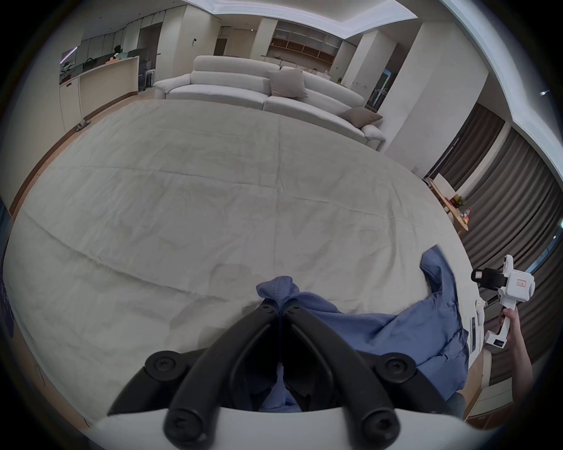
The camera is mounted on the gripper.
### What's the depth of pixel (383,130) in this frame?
Estimated at 148.7 cm.

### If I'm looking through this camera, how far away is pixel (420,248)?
37.4 cm from the camera.

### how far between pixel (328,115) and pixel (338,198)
164.2 cm

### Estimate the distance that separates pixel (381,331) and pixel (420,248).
My estimate is 32.7 cm.

